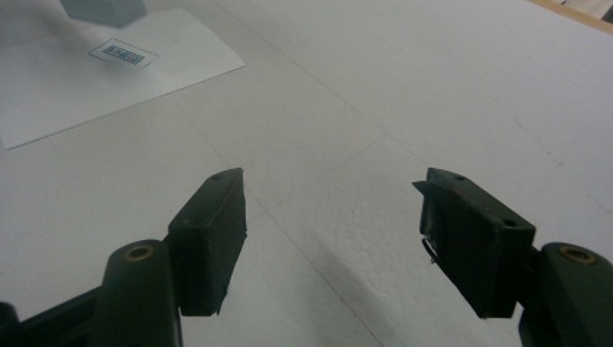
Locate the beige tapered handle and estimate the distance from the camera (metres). The camera can't see the beige tapered handle from here.
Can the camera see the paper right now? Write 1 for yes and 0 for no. 1
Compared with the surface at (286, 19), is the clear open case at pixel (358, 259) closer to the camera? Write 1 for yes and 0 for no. I don't see the clear open case anywhere in the frame.
